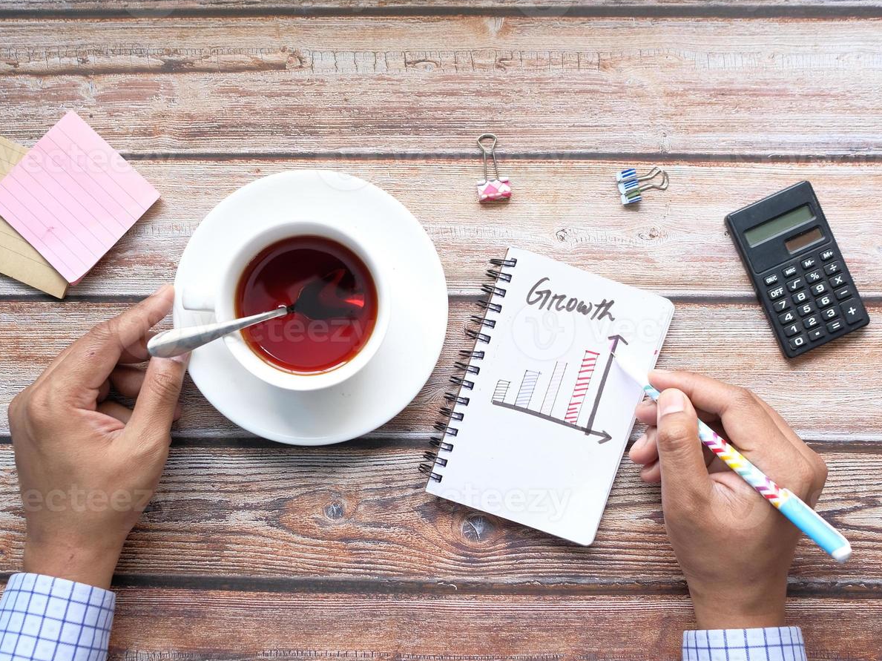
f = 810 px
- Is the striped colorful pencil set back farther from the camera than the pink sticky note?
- No.
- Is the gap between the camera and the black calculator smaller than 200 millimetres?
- No.
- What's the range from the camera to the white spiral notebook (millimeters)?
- 463 millimetres.
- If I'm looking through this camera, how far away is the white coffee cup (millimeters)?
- 399 millimetres.
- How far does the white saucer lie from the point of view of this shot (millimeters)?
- 425 millimetres.
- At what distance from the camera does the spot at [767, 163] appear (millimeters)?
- 475 millimetres.
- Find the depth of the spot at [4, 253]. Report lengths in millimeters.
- 472 millimetres.
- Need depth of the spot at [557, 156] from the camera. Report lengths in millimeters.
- 473 millimetres.
